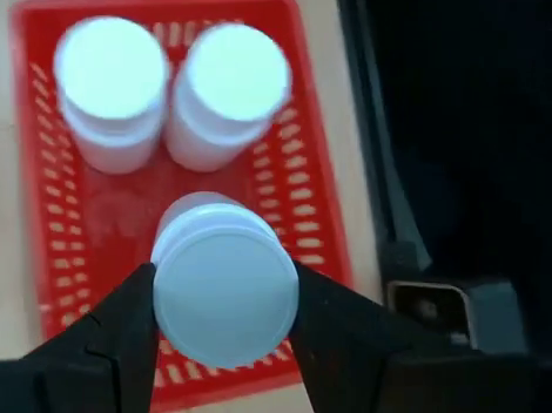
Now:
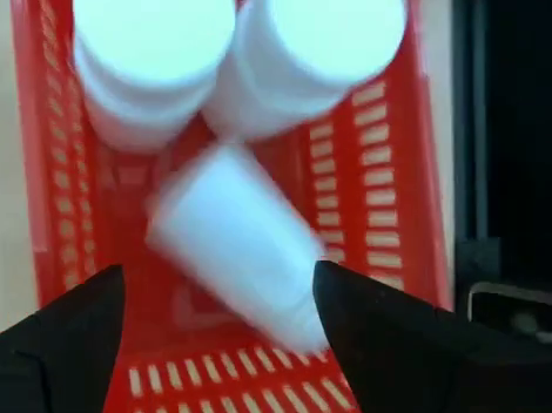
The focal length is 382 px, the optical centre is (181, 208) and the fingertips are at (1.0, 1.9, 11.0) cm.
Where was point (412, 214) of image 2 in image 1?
[326, 222]
